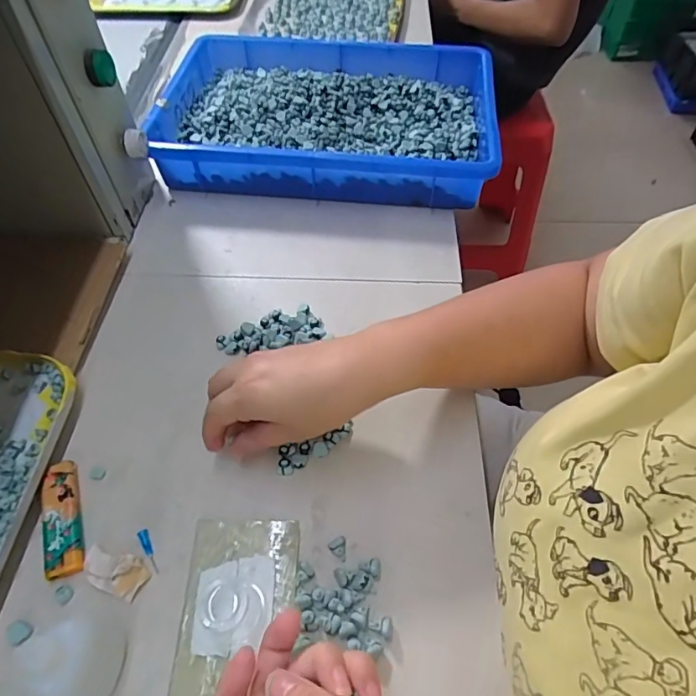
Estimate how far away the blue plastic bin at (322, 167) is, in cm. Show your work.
Opposite edges: (146, 119), (500, 135)
Actual size ~ 41.1 cm
Apparent size = sqrt((500 - 146)**2 + (135 - 119)**2) = 354 px
Focal length ~ 490 px
Depth = focal length * actual size / apparent size = 490 * 41.1 / 354 = 56.9 cm
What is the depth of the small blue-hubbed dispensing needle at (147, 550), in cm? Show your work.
Opposite edges: (144, 528), (156, 572)
Actual size ~ 3.0 cm
Apparent size = sqrt((156 - 144)**2 + (572 - 528)**2) = 46 px
Depth = focal length * actual size / apparent size = 490 * 3.0 / 46 = 32.0 cm
